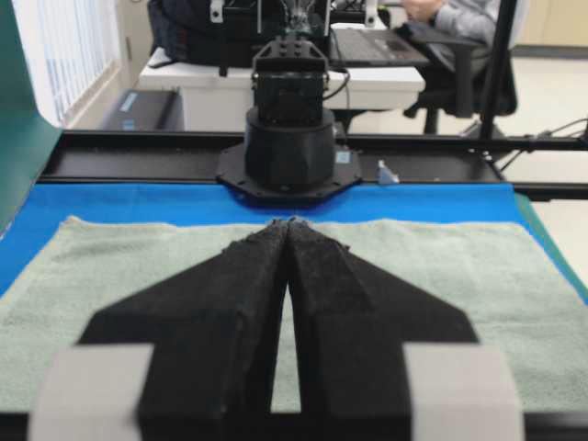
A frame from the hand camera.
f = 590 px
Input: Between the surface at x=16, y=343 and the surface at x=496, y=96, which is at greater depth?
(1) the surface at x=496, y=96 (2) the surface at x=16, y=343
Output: 1
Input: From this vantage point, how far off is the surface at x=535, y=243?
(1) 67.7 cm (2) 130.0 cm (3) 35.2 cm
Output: 1
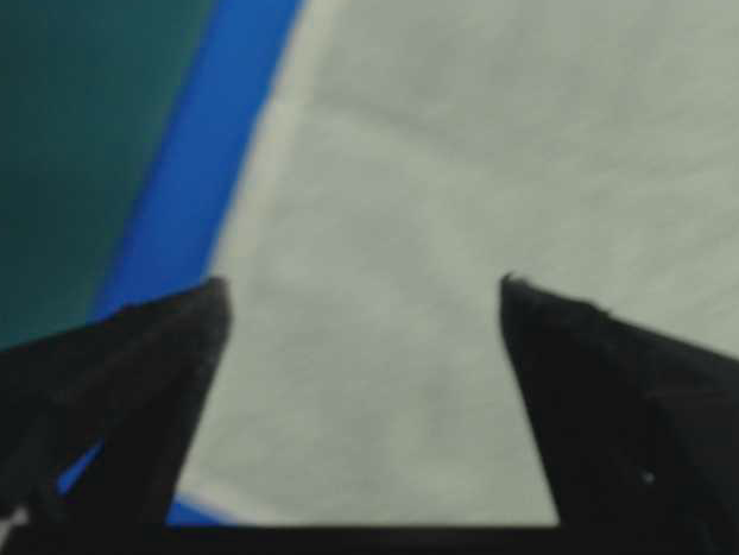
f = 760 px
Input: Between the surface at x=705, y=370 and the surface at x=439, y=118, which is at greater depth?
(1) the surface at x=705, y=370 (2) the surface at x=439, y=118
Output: 2
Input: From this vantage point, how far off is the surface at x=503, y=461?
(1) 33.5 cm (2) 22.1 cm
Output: 1
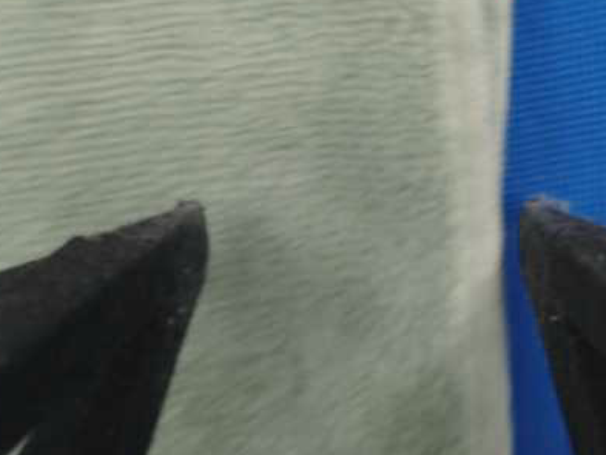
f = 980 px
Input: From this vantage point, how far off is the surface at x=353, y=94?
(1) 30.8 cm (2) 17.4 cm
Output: 2
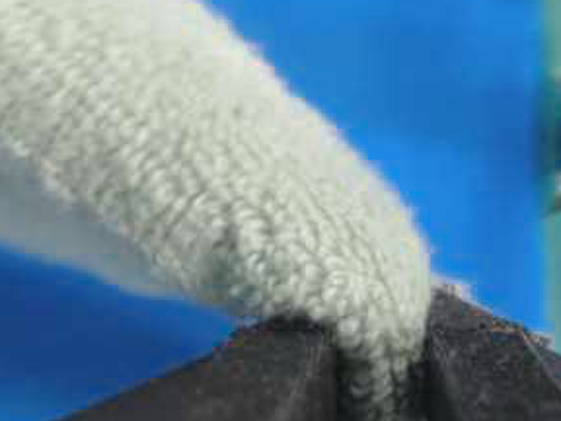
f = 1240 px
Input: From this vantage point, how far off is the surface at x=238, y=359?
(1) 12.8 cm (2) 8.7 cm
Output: 1
